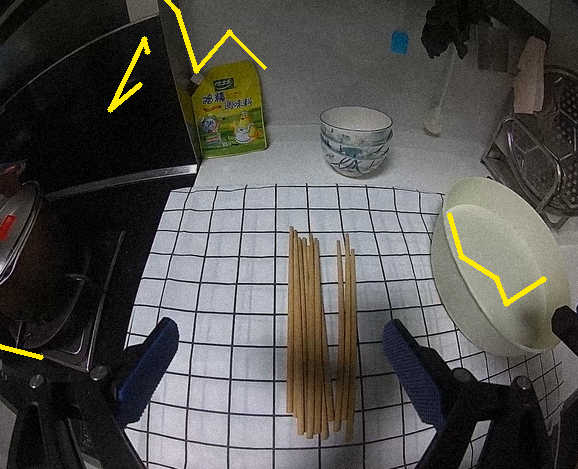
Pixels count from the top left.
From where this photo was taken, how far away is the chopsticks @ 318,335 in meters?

0.264 meters

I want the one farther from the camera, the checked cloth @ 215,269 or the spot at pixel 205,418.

the checked cloth @ 215,269

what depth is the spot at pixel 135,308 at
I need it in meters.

0.268 meters

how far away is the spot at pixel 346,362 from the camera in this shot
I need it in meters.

0.243 meters

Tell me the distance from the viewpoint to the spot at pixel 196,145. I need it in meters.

0.429 meters

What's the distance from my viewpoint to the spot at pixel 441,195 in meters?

0.380 meters

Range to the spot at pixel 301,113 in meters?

0.448 meters

